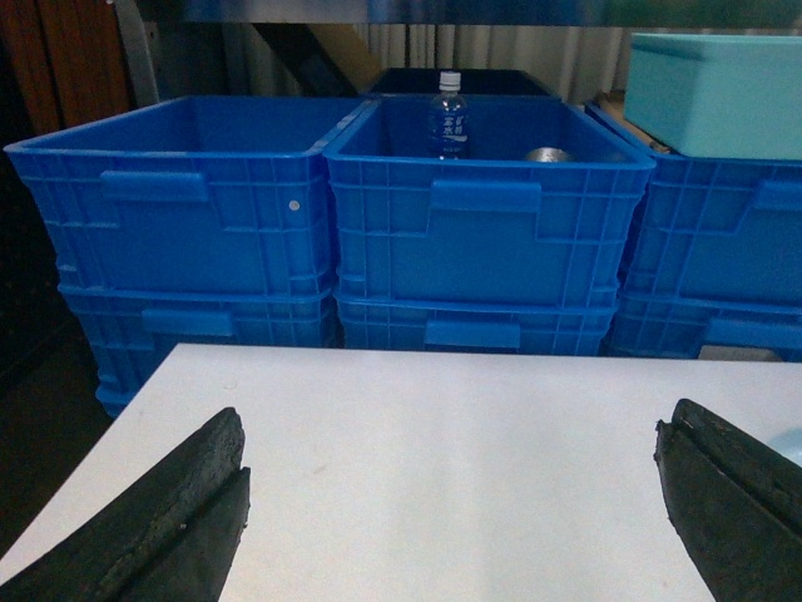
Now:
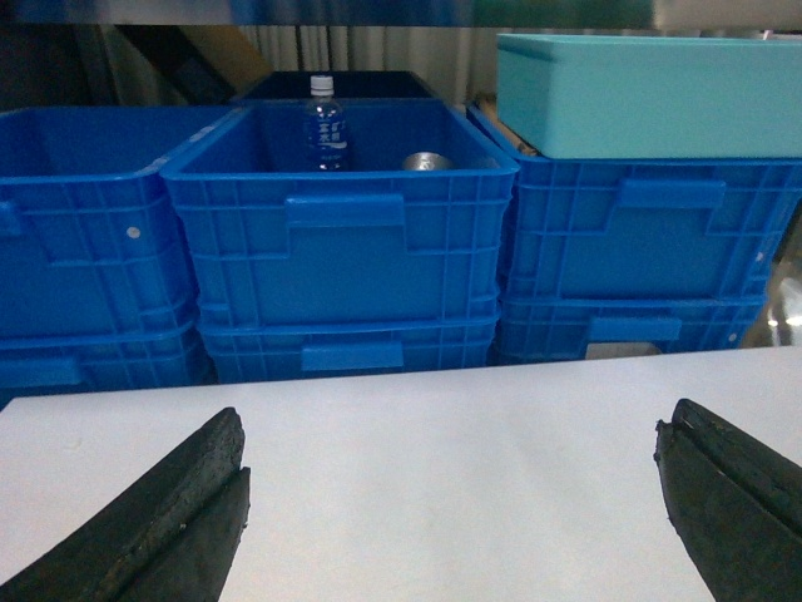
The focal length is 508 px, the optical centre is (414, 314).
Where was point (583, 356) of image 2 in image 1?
[696, 357]
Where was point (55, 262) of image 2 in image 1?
[227, 228]
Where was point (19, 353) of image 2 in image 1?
[185, 305]
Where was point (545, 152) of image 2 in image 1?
[682, 150]
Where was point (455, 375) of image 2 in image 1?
[569, 361]
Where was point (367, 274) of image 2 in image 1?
[496, 257]
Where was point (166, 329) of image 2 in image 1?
[308, 294]
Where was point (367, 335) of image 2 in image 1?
[488, 316]
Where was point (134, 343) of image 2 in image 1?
[280, 304]
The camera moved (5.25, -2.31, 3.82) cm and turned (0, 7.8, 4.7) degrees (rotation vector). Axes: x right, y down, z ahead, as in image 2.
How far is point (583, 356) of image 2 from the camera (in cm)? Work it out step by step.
Same point in image 1: (696, 357)
Lens distortion: small
Without the rotation = (696, 357) rotated by (0, -7.8, -4.7) degrees = (614, 335)
Parallax in x = 614 - 583 = 31 px
Pixels from centre = 614 - 414 = 200 px
Depth = (focal length × move right - pixels from centre × move ahead) / parallax = (508 × 5.25 - 200 × 3.82) / 31 = (2667 - 764) / 31 = 1903 / 31 = 61.4 cm
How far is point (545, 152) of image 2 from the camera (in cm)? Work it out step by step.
Same point in image 1: (682, 150)
Lens distortion: small
Without the rotation = (682, 150) rotated by (0, -7.8, -4.7) degrees = (586, 142)
Parallax in x = 586 - 545 = 41 px
Pixels from centre = 586 - 414 = 172 px
Depth = (focal length × move right - pixels from centre × move ahead) / parallax = (508 × 5.25 - 172 × 3.82) / 41 = (2667 - 657.04) / 41 = 2009.96 / 41 = 49.0 cm
